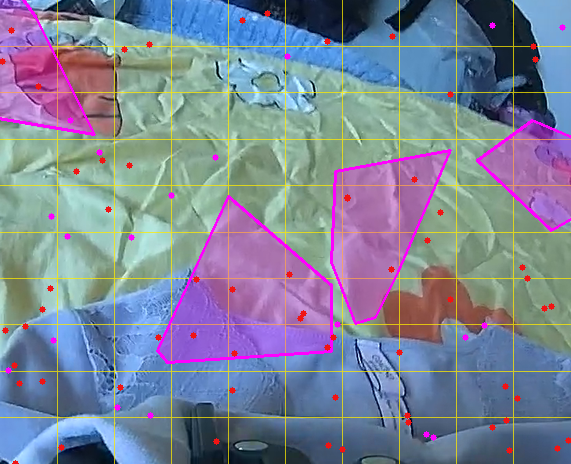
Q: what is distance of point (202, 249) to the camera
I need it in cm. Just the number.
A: 28.6
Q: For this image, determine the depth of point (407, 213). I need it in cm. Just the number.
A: 40.1
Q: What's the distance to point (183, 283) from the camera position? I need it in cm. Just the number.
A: 24.3
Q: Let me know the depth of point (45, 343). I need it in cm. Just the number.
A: 18.9
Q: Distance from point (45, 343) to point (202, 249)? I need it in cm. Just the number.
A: 11.0
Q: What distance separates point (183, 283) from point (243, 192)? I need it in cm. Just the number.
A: 11.5
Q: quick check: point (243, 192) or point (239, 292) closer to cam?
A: point (239, 292)
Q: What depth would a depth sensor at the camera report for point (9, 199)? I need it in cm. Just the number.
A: 26.8
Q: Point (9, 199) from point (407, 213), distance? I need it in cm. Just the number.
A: 25.8
